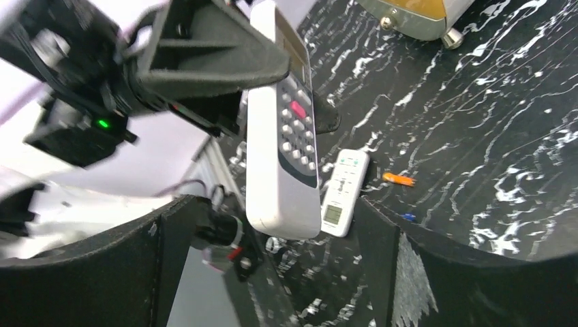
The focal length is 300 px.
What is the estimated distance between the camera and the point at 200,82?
0.502ft

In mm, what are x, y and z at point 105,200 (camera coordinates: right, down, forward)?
(-285, 53, 455)

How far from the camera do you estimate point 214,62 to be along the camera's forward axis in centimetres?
15.7

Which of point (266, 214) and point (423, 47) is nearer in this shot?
point (266, 214)

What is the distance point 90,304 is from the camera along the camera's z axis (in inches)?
2.66

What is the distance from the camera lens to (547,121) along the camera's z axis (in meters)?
0.32

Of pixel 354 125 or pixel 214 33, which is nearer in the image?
pixel 214 33

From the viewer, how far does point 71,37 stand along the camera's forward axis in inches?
7.67

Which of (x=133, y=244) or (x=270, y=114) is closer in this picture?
(x=133, y=244)

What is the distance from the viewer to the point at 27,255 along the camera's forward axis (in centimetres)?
39.3

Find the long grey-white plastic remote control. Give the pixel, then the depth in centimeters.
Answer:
[283,156], 13.3 centimeters

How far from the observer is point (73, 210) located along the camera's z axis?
0.42 metres

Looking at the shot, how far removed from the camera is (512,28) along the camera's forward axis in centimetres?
37.1

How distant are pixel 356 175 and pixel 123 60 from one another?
12.72 inches

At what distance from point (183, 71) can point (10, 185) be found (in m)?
0.31

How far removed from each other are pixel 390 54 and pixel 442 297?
498mm

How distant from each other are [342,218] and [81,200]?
38.6cm

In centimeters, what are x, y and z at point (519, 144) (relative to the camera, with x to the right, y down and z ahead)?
(25.7, -2.5, 32.6)
